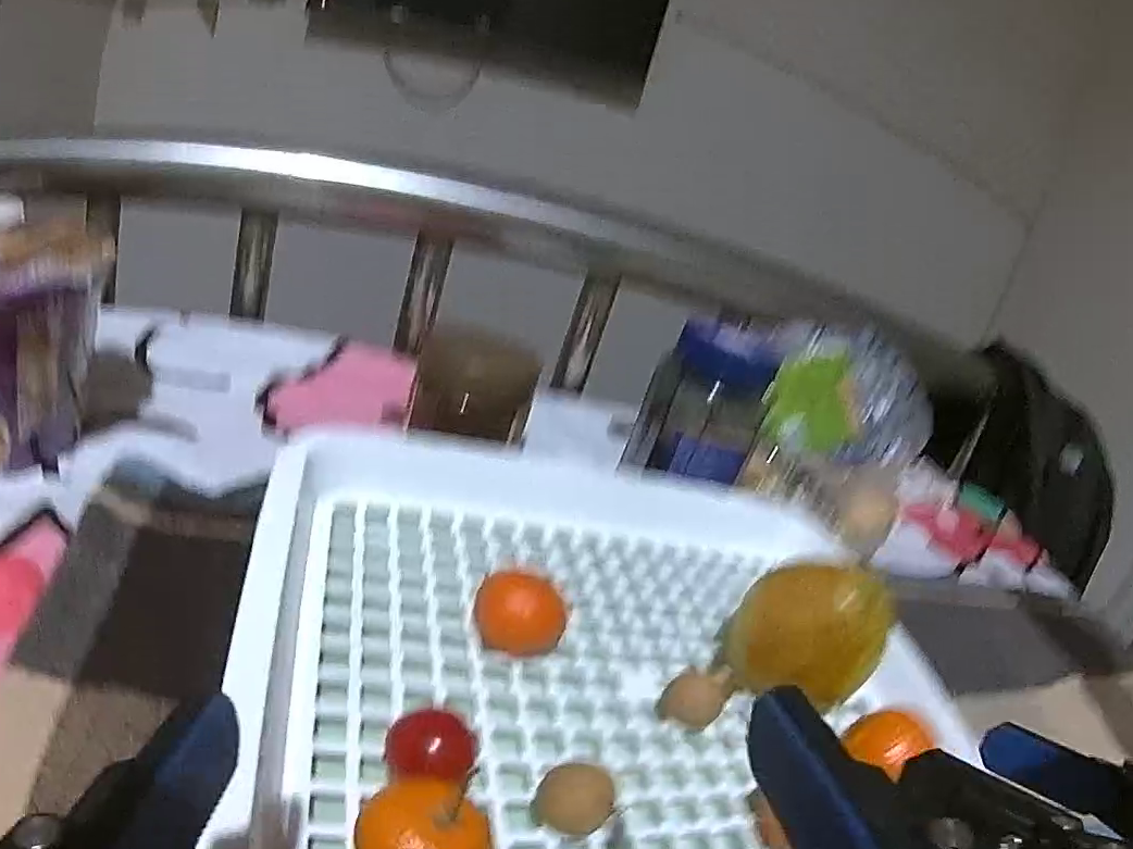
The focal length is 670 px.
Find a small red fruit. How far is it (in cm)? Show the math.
Position in the image: (432, 744)
Edge pixels: (386, 741), (476, 749)
Apparent size = sqrt((476 - 386)^2 + (749 - 741)^2) = 90 px
True size ≈ 2.7 cm
Depth = focal length * true size / apparent size = 670 * 2.7 / 90 = 20.1 cm
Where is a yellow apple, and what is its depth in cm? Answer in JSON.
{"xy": [812, 626], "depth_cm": 24.4}
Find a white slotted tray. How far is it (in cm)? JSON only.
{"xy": [283, 583], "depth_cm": 23.2}
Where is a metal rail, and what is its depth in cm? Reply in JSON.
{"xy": [283, 171], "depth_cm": 44.4}
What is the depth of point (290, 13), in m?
1.144
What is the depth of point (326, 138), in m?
1.333
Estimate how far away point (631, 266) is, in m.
0.523
